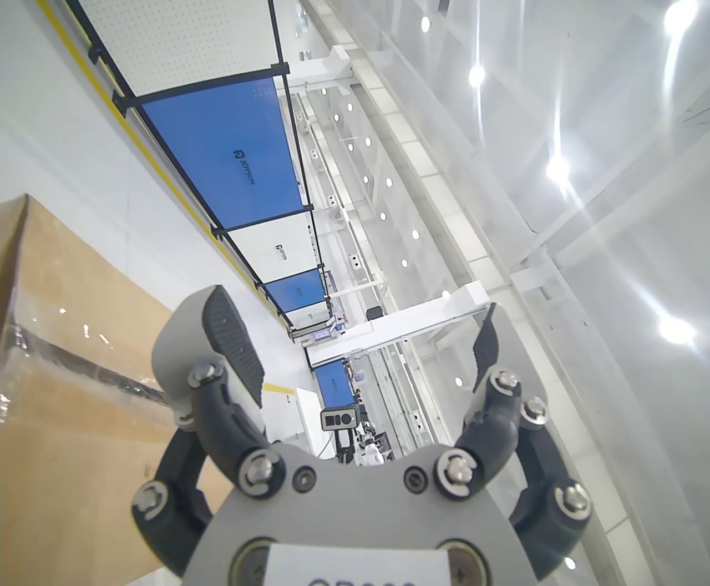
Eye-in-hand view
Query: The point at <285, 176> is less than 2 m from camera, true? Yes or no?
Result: No
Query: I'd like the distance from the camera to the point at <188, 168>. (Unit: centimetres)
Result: 218.0
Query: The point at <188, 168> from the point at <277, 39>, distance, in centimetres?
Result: 122.5
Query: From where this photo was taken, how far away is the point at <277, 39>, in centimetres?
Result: 163.5
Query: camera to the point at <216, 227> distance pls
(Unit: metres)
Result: 2.878
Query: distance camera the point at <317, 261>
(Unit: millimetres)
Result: 4136
